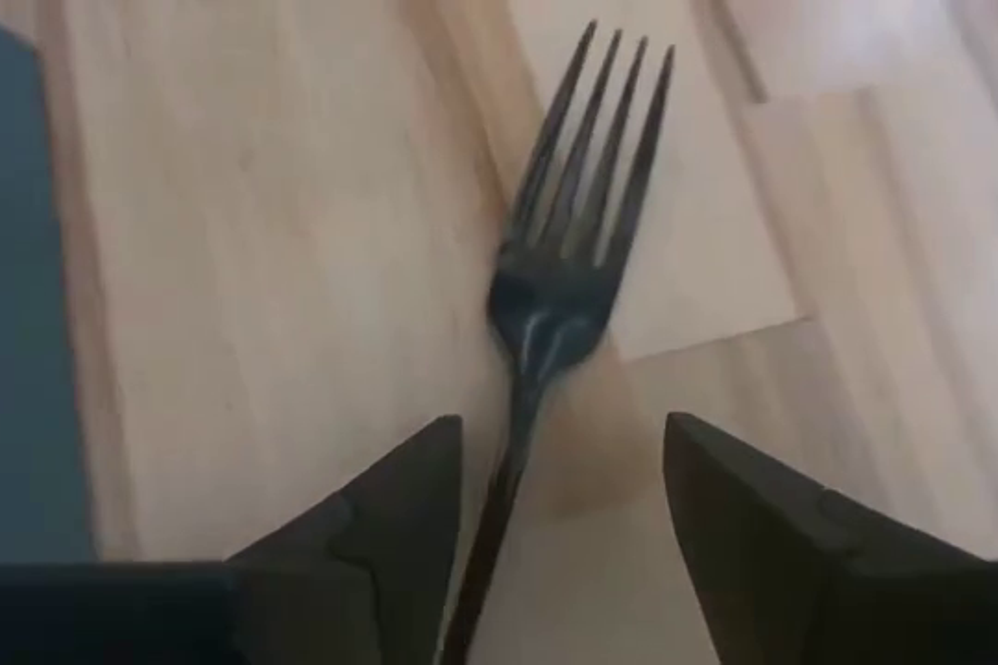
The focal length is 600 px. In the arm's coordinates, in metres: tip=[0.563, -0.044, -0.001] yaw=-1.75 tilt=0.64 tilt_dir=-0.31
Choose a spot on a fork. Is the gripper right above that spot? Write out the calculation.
Fork: at (555, 316)
Spot straight below the gripper: (572, 438)
Offset right in the image ≈ -0.004 m
Offset up in the image ≈ 0.021 m
Image right, in the arm's axes = (cos(yaw), sin(yaw)) = (cos(-1.75), sin(-1.75)) = (-0.178, -0.984)
Image up, in the arm's axes = (-sin(yaw), cos(yaw)) = (0.984, -0.178)
Move = offset right × image right + offset up × image up = -0.004 × (-0.178, -0.984) + 0.021 × (0.984, -0.178) = (0.021, 0.000) m
Target = tip + move = (0.563, -0.044) + (0.021, 0.000) = (0.584, -0.044) m
Length of the move = √(0.021² + 0.000²) = 0.021 m
Lined up (within 0.02 m)? 0.021 ≥ 0.02, so no
